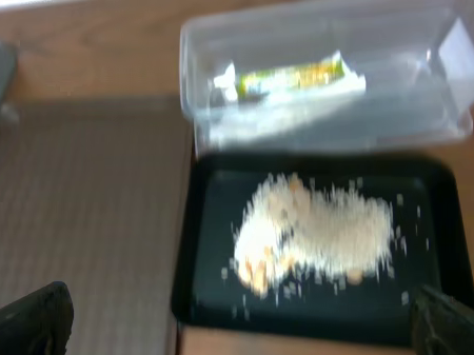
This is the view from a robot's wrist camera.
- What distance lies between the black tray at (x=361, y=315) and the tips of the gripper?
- ~28.2cm.
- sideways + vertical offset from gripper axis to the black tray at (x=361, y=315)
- Right by 12.2cm and down by 18.0cm.
